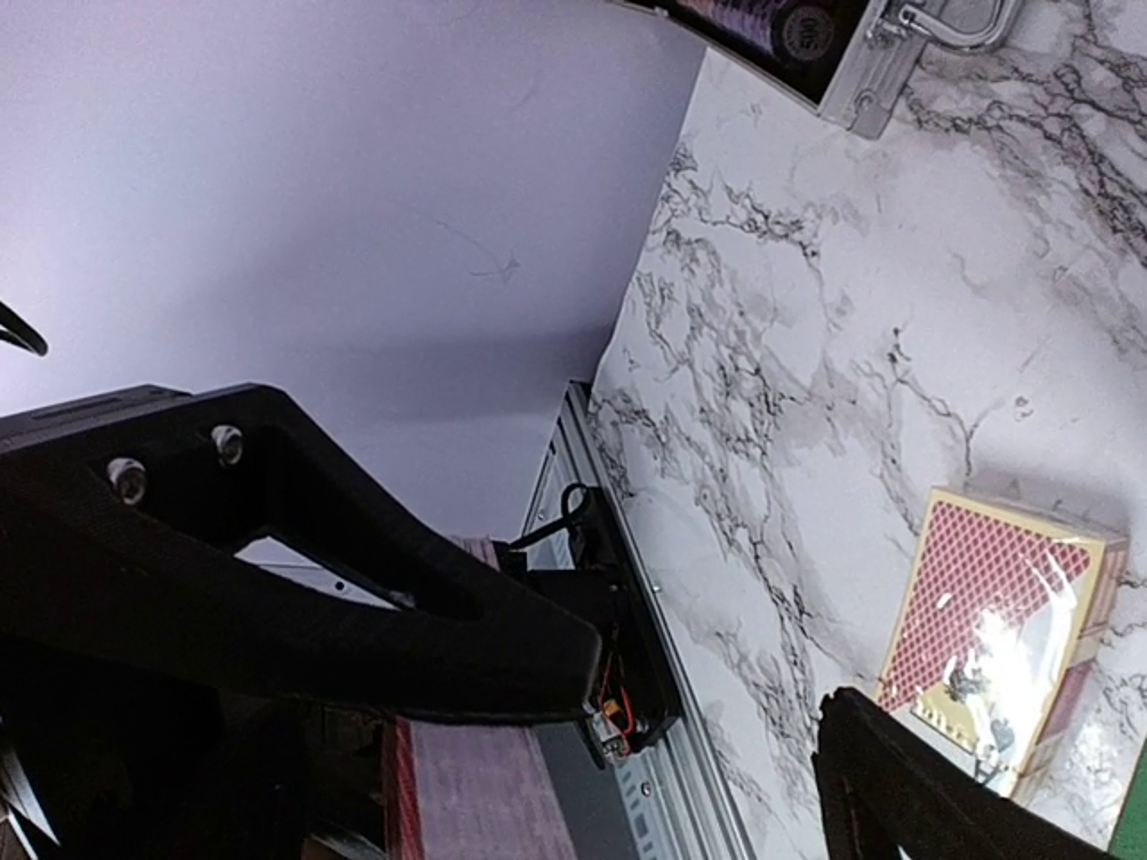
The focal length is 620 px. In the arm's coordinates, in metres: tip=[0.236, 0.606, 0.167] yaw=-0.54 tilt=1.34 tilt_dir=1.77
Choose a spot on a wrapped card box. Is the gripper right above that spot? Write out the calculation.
Wrapped card box: pixel (995, 645)
Where the gripper would land: (1002, 657)
Offset right in the picture ≈ -0.002 m
Offset up in the picture ≈ 0.003 m
Picture right, in the arm's axes = (cos(yaw), sin(yaw)) = (cos(-0.54), sin(-0.54)) = (0.858, -0.514)
Picture up, in the arm's axes = (-sin(yaw), cos(yaw)) = (0.514, 0.858)
Move = offset right × picture right + offset up × picture up = -0.002 × (0.858, -0.514) + 0.003 × (0.514, 0.858) = (0.000, 0.004) m
Goal = tip + move = (0.236, 0.606) + (0.000, 0.004) = (0.236, 0.610) m
Distance to move = √(0.000² + 0.004²) = 0.004 m
Lined up (within 0.02 m)? 0.004 < 0.02, so yes
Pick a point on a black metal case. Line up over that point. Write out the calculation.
Black metal case: pixel (843, 38)
Where the gripper would land: (1002, 657)
Offset right in the picture ≈ 0.017 m, after correcting for the viewing angle (in raw pixels, the point is left of the landing spot)
Offset up in the picture ≈ 0.220 m
Picture right, in the arm's axes = (cos(yaw), sin(yaw)) = (cos(-0.54), sin(-0.54)) = (0.858, -0.514)
Picture up, in the arm's axes = (-sin(yaw), cos(yaw)) = (0.514, 0.858)
Move = offset right × picture right + offset up × picture up = 0.017 × (0.858, -0.514) + 0.220 × (0.514, 0.858) = (0.128, 0.180) m
Goal = tip + move = (0.236, 0.606) + (0.128, 0.180) = (0.364, 0.786) m
Distance to move = √(0.128² + 0.180²) = 0.221 m
Lined up before moving (within 0.02 m)? 0.221 ≥ 0.02, so no
